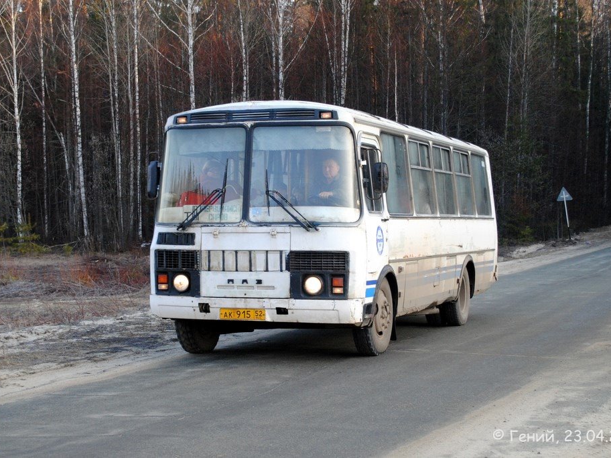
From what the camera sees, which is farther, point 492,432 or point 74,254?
point 74,254

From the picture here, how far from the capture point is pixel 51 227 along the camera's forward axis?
51.5 m

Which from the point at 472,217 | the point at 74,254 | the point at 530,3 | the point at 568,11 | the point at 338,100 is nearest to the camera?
the point at 472,217

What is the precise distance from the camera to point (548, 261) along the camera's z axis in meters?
29.1

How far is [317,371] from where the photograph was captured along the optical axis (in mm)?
9202

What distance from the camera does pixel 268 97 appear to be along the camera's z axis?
51238 millimetres

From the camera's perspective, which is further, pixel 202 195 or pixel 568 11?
pixel 568 11

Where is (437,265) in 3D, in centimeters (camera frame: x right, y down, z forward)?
(194, 54, 1246)

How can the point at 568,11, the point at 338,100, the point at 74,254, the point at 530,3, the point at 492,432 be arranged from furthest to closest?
the point at 568,11 → the point at 530,3 → the point at 338,100 → the point at 74,254 → the point at 492,432

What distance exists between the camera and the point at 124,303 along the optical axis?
51.5 ft

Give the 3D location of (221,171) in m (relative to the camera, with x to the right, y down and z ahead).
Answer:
(-0.98, -0.67, 9.82)

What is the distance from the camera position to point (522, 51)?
5171 cm

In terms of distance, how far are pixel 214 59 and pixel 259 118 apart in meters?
40.7

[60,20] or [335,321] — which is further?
[60,20]

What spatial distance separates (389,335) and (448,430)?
3992 mm

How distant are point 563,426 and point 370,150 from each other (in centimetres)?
446

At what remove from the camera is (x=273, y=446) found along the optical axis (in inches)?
239

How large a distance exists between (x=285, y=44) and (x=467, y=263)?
3150 centimetres

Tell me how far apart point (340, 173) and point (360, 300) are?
1456 mm

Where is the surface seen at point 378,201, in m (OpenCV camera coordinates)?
(0.87, -0.32, 10.09)

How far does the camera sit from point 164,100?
48848mm

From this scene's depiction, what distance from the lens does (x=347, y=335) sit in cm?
1247

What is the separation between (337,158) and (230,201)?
1.33 meters
